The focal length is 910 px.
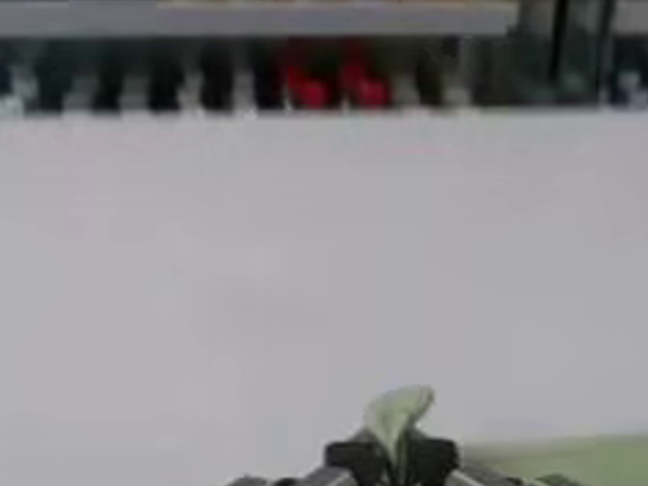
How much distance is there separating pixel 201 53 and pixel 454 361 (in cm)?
99.6

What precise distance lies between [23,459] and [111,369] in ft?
0.189

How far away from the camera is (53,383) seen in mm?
366

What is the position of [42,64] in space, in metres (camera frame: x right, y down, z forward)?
(-0.390, -0.247, 1.255)

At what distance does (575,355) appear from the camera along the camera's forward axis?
1.289 feet

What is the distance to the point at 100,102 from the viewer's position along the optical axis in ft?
3.929

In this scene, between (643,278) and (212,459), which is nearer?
(212,459)

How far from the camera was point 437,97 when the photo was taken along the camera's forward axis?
4.140ft

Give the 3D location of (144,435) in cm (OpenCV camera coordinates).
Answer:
(-6.8, 7.2, 34.2)

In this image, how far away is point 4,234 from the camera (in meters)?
0.462

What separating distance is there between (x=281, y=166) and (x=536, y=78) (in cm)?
65.1

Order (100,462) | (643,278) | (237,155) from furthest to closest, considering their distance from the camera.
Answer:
(237,155) > (643,278) > (100,462)

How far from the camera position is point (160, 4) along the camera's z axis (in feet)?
3.460

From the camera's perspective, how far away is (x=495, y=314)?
0.417 meters

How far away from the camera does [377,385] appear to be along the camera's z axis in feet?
1.220

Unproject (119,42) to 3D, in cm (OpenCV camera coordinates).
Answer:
(-29.0, -28.4, 128.3)

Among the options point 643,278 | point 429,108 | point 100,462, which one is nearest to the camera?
point 100,462

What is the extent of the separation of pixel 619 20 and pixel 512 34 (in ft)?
0.438

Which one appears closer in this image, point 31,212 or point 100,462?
point 100,462

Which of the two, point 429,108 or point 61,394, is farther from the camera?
point 429,108

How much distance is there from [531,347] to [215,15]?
768 millimetres

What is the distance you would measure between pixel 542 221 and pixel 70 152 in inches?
10.99

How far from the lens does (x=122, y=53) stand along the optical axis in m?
1.296
